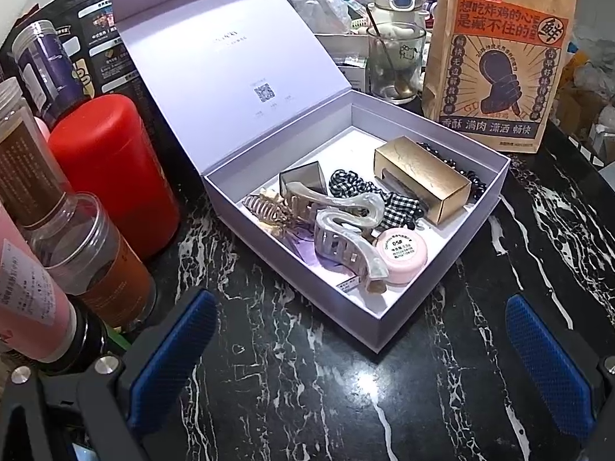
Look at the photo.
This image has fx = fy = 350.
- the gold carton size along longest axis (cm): 10.9
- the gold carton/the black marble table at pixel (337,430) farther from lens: gold carton
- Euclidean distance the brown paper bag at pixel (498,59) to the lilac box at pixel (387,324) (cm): 30.1
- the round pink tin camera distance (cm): 29.7
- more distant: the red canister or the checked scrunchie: checked scrunchie
